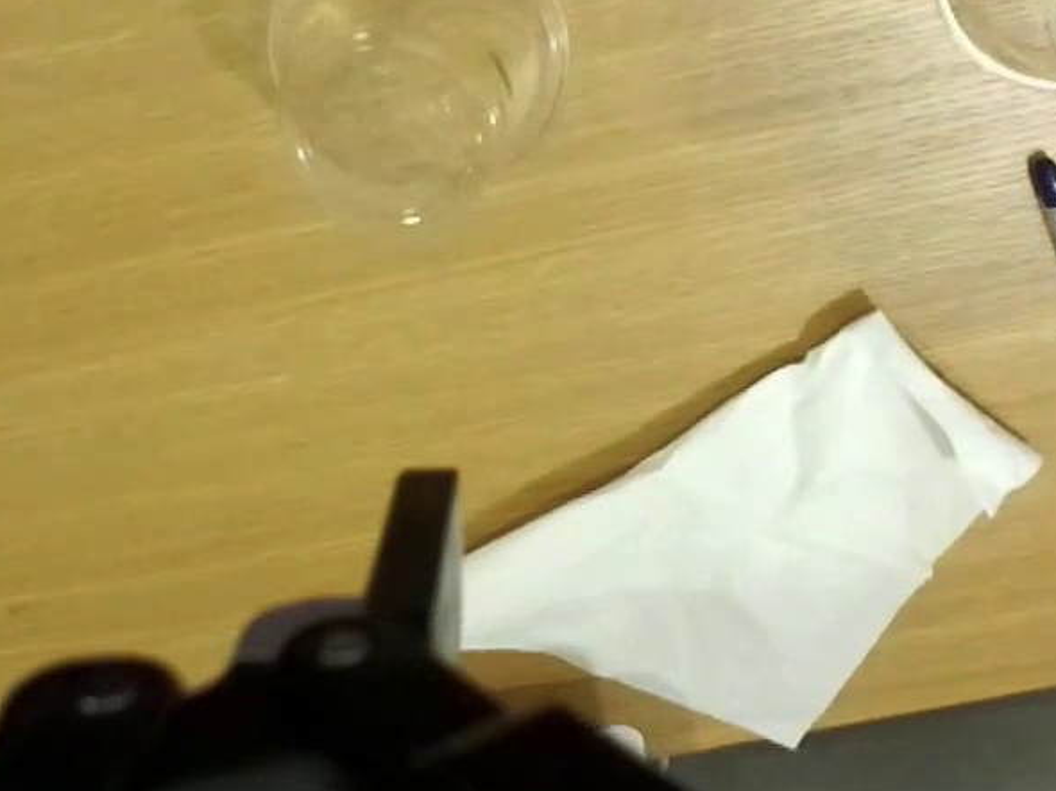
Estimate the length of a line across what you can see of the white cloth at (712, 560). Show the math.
Real size ≈ 17.4 cm
Edges: (607, 677), (908, 346)
Size in the image = √((908 - 607)² + (677 - 346)²) = 447 px
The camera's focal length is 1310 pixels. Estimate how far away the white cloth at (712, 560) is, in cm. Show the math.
Distance = focal length · real size / size in the image = 1310 · 17.4 / 447 = 51.0 cm
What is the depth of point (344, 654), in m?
0.113
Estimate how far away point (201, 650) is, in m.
0.528
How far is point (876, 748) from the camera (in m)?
0.596
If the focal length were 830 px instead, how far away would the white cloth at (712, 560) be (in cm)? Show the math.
Distance = focal length · real size / size in the image = 830 · 17.4 / 447 = 32.3 cm
